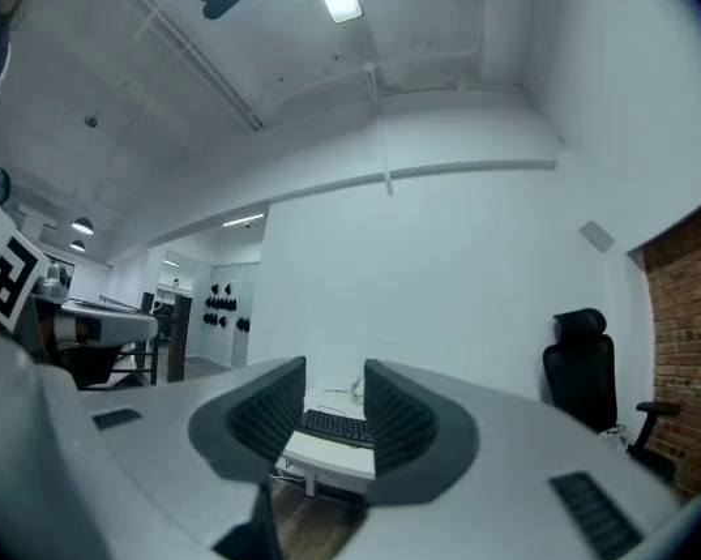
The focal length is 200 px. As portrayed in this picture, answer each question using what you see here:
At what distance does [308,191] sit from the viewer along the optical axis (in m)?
1.44

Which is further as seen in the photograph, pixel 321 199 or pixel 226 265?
pixel 226 265

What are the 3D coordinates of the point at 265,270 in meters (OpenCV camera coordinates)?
(-0.643, -0.063, 1.408)

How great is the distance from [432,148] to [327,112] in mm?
1259

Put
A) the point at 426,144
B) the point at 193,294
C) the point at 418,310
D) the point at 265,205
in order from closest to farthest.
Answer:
the point at 418,310, the point at 426,144, the point at 265,205, the point at 193,294

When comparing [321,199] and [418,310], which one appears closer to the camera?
[418,310]

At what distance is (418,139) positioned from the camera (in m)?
1.23

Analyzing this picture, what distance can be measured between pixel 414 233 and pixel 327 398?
1047mm

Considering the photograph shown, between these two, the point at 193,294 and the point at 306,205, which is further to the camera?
the point at 193,294

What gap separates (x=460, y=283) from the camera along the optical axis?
1.00 m

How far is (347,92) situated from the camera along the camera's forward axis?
156.4 centimetres

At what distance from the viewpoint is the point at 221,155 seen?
7.017ft

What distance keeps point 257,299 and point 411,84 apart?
2.40 metres

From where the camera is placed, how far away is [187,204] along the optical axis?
2.11 m

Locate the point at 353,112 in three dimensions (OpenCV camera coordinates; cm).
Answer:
(4.7, -161.1, 152.0)

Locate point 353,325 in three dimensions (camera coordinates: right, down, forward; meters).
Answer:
(0.016, 0.264, 1.125)

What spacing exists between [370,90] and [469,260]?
1.80m

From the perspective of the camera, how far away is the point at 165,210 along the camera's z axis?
2.38 metres

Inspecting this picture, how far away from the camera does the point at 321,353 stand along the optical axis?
113.9 centimetres

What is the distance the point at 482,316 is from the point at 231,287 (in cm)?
447.4

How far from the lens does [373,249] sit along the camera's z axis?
3.917ft

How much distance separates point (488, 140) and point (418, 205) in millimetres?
773

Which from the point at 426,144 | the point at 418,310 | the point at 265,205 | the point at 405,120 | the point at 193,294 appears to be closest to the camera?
the point at 418,310
